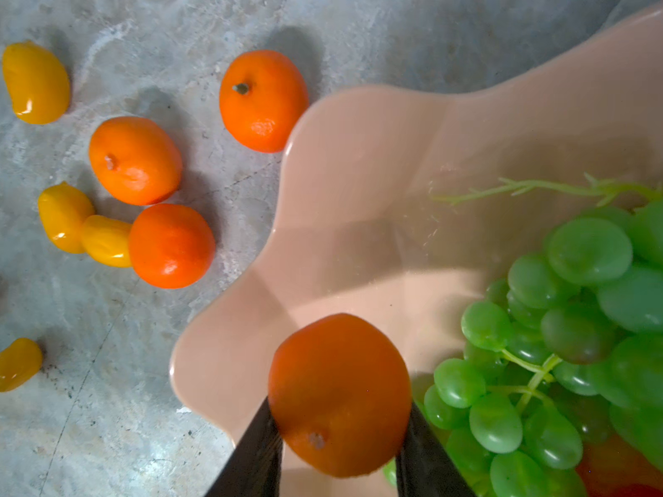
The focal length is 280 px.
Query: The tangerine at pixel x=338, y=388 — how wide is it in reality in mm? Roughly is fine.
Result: Around 37 mm.
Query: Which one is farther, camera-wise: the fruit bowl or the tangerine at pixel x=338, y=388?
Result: The fruit bowl.
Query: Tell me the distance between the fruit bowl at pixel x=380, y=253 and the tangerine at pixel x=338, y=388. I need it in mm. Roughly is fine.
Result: Around 72 mm.
